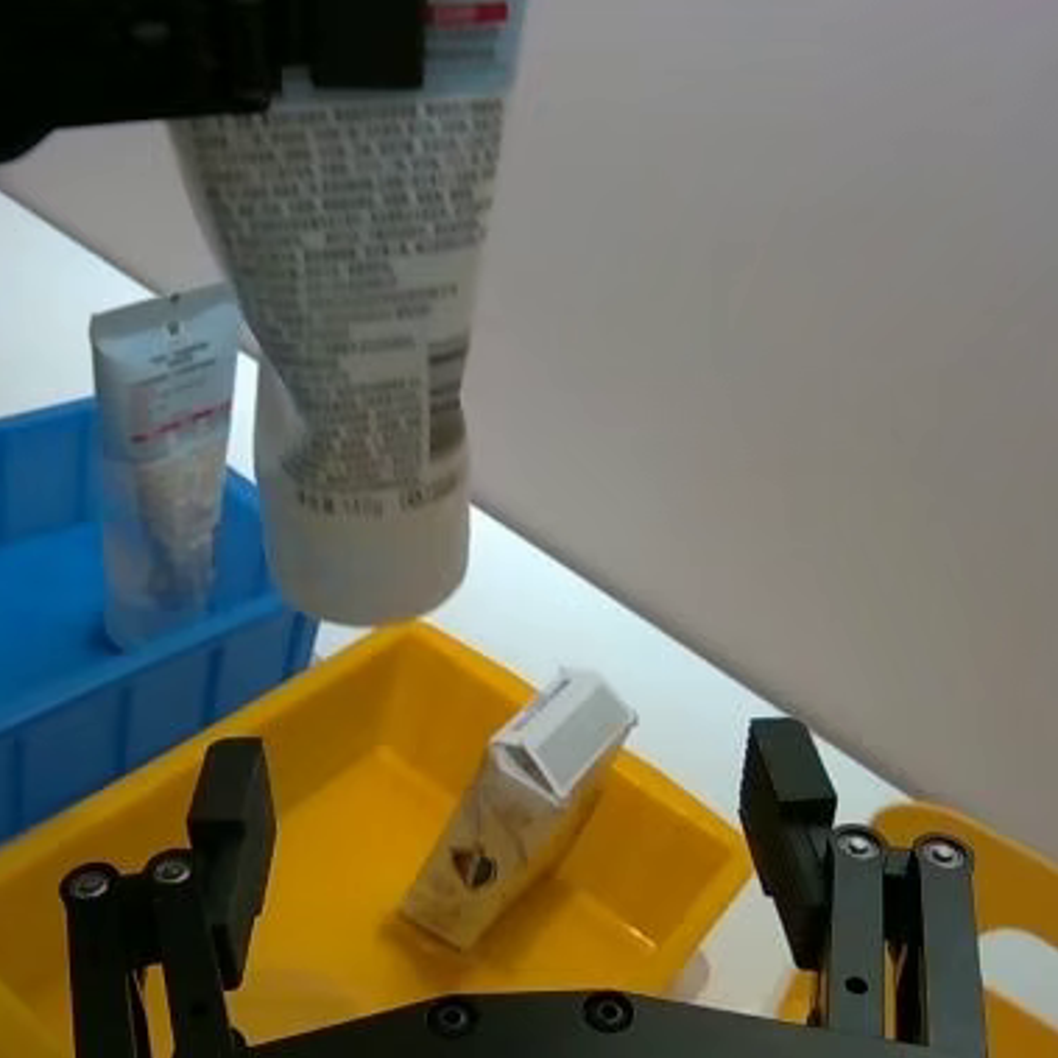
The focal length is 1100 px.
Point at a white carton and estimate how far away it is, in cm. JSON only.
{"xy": [526, 808], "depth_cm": 37.3}
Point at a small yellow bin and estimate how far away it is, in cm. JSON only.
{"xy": [378, 738], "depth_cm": 50.4}
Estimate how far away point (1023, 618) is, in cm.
53.0
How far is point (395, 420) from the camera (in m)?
0.195
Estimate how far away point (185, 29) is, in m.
0.140
